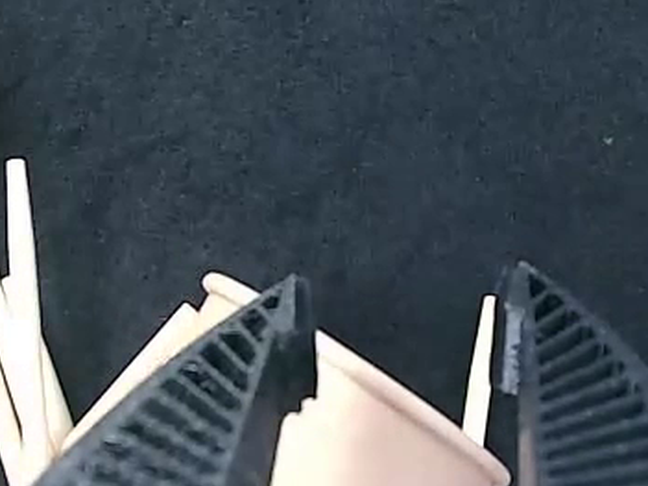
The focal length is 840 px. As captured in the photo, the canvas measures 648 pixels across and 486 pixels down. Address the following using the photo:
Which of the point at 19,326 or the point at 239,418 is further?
the point at 19,326

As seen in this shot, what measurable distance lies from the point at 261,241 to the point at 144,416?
0.401 feet

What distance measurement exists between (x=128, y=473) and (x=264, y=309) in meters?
0.039

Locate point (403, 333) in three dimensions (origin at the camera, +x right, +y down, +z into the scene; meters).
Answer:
(0.020, 0.023, 0.214)

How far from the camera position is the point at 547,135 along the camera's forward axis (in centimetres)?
22.7

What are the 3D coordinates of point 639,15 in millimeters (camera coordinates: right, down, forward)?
(92, -66, 236)

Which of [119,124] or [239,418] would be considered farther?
[119,124]

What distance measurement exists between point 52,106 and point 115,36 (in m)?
0.027

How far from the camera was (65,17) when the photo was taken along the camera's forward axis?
251 millimetres

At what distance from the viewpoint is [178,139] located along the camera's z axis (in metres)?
0.236

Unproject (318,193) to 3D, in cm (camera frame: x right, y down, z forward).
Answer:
(-0.2, -1.4, 22.8)

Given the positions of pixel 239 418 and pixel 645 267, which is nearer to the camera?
pixel 239 418

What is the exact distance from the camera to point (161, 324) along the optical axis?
0.720ft

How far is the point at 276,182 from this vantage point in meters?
0.230

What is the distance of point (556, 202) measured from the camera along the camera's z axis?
22.1 cm

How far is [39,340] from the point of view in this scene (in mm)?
221

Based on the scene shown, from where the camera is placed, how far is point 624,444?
96 millimetres

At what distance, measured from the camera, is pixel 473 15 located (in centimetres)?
24.0

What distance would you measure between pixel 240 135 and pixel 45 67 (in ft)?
0.204

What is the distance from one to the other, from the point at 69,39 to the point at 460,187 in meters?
0.123

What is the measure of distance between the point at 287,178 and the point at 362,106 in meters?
0.030
